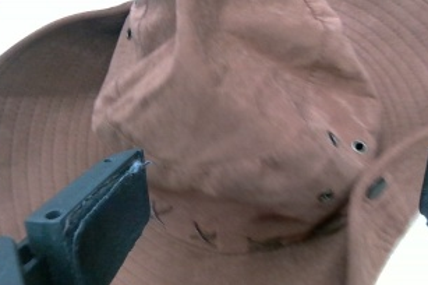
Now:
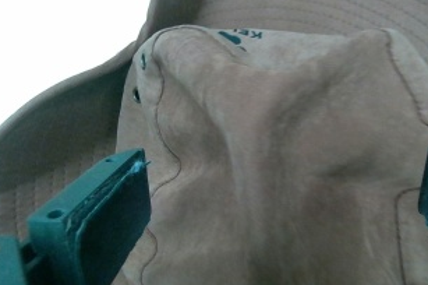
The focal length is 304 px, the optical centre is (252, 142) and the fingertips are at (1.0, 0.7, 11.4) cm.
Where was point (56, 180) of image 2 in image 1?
[54, 106]
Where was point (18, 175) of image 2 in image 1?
[26, 88]
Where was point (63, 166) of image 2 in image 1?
[61, 95]
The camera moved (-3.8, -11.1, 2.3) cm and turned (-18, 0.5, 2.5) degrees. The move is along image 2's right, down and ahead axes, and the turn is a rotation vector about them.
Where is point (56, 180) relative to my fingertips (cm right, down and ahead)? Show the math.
Same point in image 1: (54, 106)
Lens distortion: small
With the camera's turn undone = (54, 106) rotated by (18, -0.5, -2.5) degrees = (29, 11)
Disparity in y = 11 - 180 = -169 px
Pixels from centre = 11 - 142 = -131 px
Depth = (focal length · move down - pixels from centre · move ahead) / disparity = (304 · (-11.1) - (-131) · 2.3) / (-169) = (-3374.4 - (-301.3)) / (-169) = -3073.1 / (-169) = 18.2 cm
Right of the camera ≈ -11.9 cm
Down from the camera ≈ 2.3 cm
Offset = (right, down, depth) - fingertips = (-11.9, 2.3, 18.2) - (1.0, 0.7, 11.4) = (-12.9, 1.6, 6.8) cm
Is that point where the fingertips would close? no
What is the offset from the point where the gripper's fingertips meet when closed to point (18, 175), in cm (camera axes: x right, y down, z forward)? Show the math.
Same point in image 1: (26, 88)
Lens distortion: small
With the camera's turn undone = (26, 88) rotated by (18, -0.5, -2.5) degrees = (-8, -9)
Disparity in y = -9 - 175 = -184 px
Pixels from centre = -9 - 142 = -151 px
Depth = (focal length · move down - pixels from centre · move ahead) / disparity = (304 · (-11.1) - (-151) · 2.3) / (-184) = (-3374.4 - (-347.3)) / (-184) = -3027.1 / (-184) = 16.5 cm
Right of the camera ≈ -12.9 cm
Down from the camera ≈ 1.8 cm
Offset = (right, down, depth) - fingertips = (-12.9, 1.8, 16.5) - (1.0, 0.7, 11.4) = (-13.9, 1.1, 5.1) cm
Is that point where the fingertips would close? no
